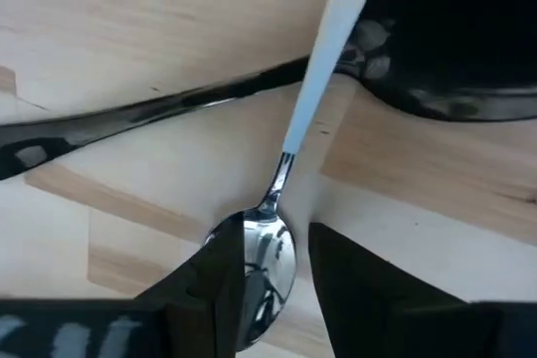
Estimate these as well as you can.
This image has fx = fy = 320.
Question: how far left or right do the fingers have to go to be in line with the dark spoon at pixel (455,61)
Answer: The left-right offset of the dark spoon at pixel (455,61) with respect to the end effector is 0.03 metres to the right.

